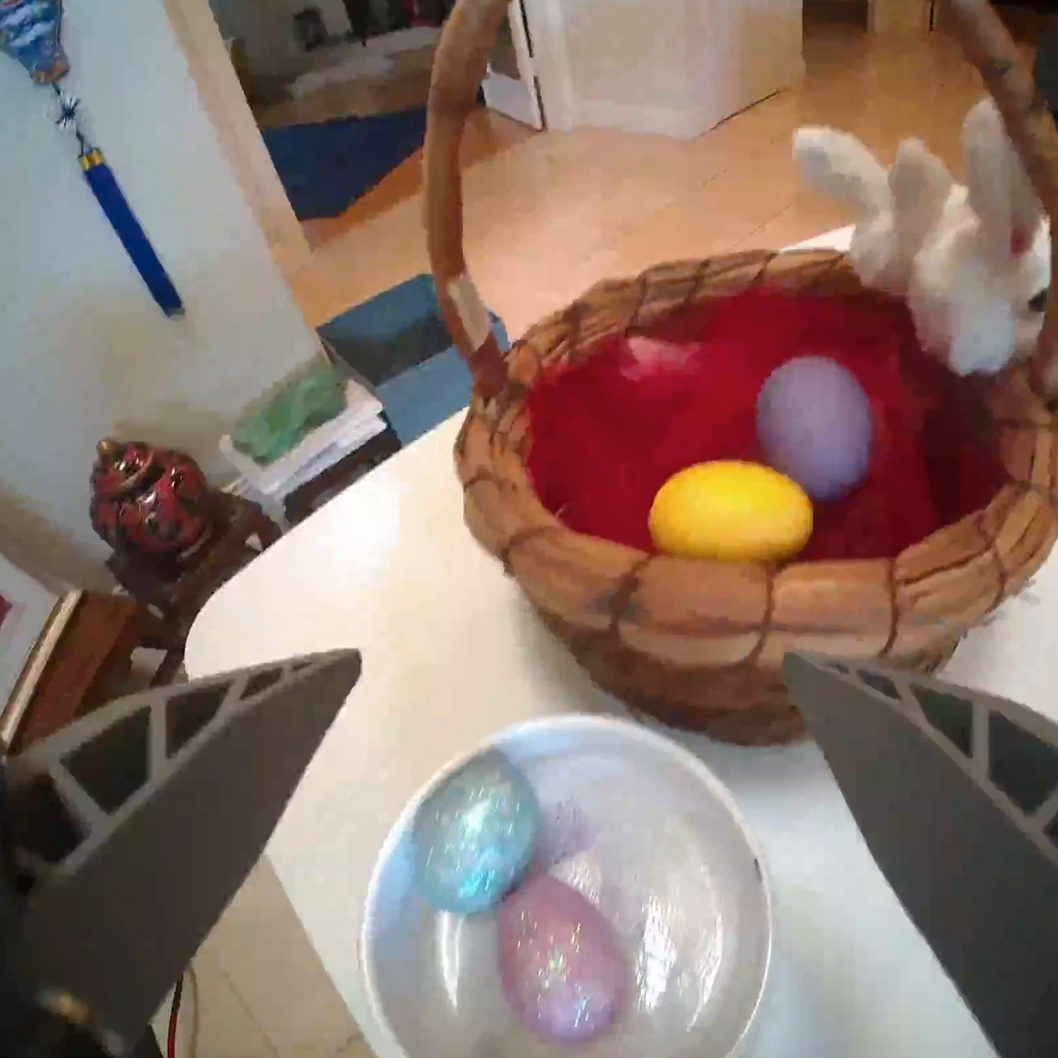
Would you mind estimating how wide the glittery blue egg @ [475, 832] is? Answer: approximately 5.2 cm
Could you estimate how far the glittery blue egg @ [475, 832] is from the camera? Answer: approximately 21.3 cm
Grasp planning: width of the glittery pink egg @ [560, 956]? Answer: approximately 5.1 cm
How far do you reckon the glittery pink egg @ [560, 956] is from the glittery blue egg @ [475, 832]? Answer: approximately 4.8 cm
